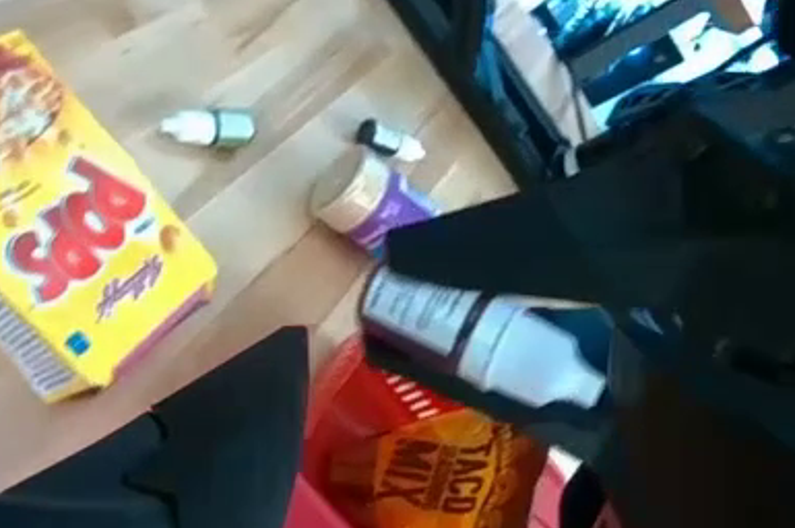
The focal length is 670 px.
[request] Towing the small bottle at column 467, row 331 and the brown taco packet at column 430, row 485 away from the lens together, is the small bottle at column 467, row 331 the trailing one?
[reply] yes
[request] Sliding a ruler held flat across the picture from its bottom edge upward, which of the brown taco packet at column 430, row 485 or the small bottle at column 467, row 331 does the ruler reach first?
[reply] the brown taco packet
